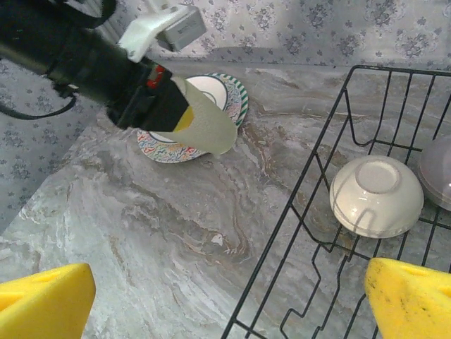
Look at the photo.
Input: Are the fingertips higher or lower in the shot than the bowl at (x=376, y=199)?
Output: lower
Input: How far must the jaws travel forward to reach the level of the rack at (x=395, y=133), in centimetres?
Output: 34.7 centimetres
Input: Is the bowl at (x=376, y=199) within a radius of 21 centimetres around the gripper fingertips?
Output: no
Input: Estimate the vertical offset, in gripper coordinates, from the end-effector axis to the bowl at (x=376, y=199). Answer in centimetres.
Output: down by 9.9 centimetres
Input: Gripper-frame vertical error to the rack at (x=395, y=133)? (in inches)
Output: down by 2.4 inches
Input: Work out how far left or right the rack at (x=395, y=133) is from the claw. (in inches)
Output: right by 10.6 inches
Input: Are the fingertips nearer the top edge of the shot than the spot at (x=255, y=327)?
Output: yes
